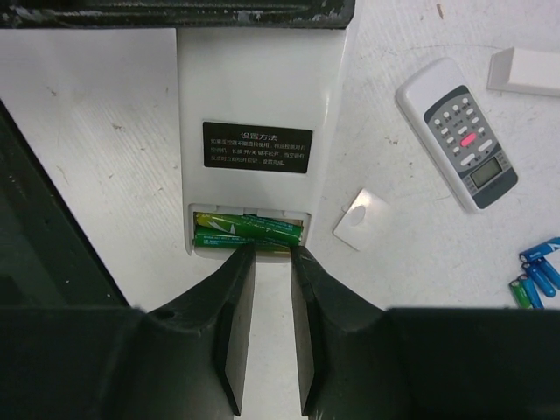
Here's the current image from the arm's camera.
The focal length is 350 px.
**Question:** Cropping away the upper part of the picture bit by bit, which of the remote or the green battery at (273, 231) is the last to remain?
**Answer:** the green battery

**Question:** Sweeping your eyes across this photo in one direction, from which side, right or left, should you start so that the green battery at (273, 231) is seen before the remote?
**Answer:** left

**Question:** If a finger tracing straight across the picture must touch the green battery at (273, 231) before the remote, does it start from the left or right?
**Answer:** left

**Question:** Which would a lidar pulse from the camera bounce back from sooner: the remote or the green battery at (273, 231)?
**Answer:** the green battery

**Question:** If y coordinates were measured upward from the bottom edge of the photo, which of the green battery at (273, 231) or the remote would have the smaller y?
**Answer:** the green battery

